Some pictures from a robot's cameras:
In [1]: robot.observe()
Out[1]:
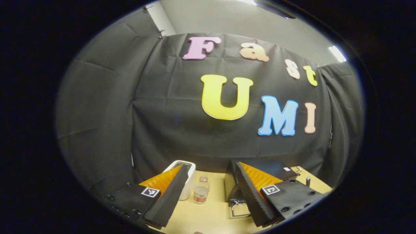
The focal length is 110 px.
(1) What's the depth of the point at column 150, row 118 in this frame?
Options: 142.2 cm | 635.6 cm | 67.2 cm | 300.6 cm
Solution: 67.2 cm
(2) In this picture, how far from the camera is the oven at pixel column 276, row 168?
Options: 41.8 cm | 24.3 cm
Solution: 41.8 cm
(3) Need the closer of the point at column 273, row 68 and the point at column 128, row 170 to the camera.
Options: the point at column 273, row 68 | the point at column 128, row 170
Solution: the point at column 128, row 170
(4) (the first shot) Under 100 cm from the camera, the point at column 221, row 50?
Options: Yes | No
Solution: Yes
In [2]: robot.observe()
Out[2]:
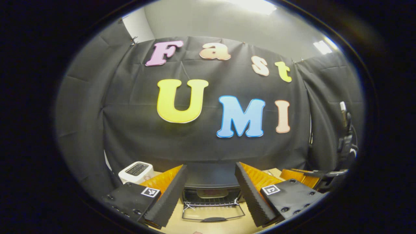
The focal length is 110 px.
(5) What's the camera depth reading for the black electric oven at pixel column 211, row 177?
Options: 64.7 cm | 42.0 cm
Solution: 42.0 cm
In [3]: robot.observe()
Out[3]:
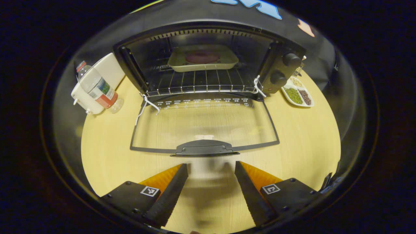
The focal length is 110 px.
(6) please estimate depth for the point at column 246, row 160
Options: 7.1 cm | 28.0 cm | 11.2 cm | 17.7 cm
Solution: 17.7 cm
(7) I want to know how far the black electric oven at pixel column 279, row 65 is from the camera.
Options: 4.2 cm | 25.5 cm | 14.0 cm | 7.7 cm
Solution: 14.0 cm
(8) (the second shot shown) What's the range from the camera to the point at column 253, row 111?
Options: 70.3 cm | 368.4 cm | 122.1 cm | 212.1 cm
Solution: 70.3 cm
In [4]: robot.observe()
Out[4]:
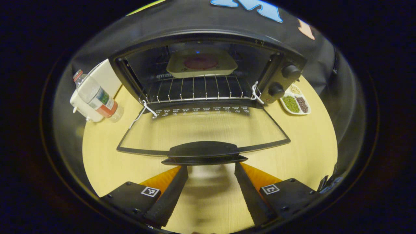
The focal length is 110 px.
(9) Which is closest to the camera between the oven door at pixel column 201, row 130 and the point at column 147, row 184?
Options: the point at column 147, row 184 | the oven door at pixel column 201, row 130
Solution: the point at column 147, row 184
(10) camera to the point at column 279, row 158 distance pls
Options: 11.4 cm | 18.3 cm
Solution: 18.3 cm
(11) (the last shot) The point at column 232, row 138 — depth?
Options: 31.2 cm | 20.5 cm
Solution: 20.5 cm
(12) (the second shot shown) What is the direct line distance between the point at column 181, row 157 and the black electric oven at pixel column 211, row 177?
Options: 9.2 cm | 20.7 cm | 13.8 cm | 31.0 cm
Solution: 31.0 cm
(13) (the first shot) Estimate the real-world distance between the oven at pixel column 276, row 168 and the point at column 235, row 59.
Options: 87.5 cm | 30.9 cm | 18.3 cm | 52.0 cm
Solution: 87.5 cm
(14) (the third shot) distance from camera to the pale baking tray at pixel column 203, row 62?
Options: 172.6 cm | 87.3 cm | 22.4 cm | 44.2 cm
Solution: 22.4 cm
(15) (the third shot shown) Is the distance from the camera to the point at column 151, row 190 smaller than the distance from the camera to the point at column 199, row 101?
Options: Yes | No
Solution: Yes
